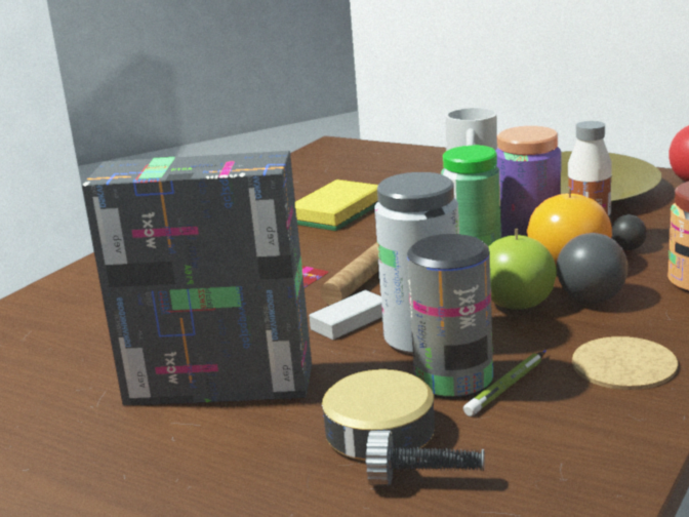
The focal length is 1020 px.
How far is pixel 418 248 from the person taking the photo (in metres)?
0.81

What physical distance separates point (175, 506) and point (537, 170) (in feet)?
1.78

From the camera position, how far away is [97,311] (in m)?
1.05

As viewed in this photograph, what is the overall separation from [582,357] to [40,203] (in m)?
1.97

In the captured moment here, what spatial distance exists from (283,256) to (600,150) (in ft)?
1.36

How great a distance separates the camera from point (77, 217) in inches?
105.58

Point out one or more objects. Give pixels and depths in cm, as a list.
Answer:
- sponge (336, 205): 121.8 cm
- box (201, 277): 81.4 cm
- jar (526, 173): 107.3 cm
- bolt (411, 459): 71.8 cm

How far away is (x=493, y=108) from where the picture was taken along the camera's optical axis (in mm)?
1568

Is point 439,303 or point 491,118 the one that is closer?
point 439,303

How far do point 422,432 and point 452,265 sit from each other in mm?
129

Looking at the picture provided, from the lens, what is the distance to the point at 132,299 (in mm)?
825

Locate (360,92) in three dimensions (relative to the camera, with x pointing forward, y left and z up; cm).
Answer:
(168.5, -2.6, 27.4)

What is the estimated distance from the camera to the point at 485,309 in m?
0.81

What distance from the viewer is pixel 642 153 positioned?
4.821 feet

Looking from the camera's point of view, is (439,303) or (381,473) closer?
(381,473)

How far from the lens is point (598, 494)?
2.294 ft

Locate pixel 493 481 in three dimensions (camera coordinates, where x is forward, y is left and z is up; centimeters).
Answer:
(72.3, -10.6, -15.8)
